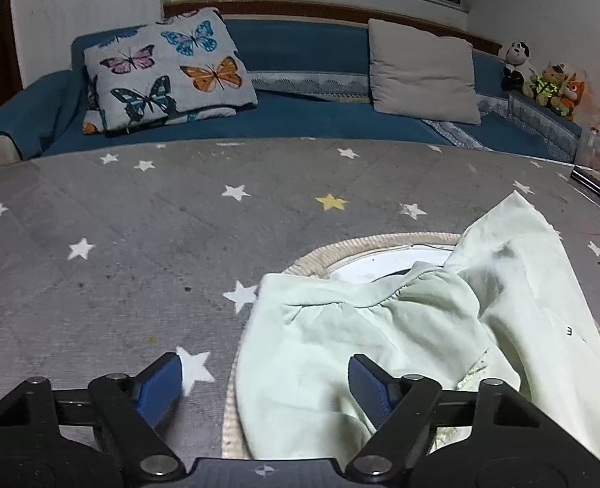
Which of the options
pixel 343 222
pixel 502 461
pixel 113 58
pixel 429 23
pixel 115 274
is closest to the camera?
pixel 502 461

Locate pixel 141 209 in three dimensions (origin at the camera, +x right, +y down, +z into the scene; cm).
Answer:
(-13.4, -3.1, 29.3)

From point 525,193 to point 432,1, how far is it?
244.8 cm

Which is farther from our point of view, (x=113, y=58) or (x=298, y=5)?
(x=298, y=5)

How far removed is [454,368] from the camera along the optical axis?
0.169 m

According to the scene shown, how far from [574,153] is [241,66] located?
1567 millimetres

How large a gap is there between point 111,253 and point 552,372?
0.297 m

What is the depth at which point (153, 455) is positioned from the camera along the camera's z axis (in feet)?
0.193

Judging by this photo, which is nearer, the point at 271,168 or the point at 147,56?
the point at 271,168

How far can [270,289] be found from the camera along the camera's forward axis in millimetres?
217

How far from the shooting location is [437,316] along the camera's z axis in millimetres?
194

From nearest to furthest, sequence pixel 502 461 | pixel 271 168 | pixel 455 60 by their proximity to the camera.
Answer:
pixel 502 461
pixel 271 168
pixel 455 60

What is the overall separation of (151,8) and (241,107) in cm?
74.0

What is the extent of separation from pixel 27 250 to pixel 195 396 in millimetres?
198

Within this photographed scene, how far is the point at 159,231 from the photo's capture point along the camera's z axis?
0.893ft

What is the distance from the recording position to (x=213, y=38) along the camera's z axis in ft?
4.241

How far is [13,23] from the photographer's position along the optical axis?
115.2cm

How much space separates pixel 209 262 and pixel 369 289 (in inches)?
4.33

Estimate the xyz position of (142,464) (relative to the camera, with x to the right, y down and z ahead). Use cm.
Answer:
(-2.9, 4.1, 5.6)

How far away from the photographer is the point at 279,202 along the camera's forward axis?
0.316 meters

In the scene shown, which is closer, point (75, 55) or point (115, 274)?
point (115, 274)

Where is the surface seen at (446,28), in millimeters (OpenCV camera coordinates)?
(1000, -1453, 2022)

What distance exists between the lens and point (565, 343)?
169 mm
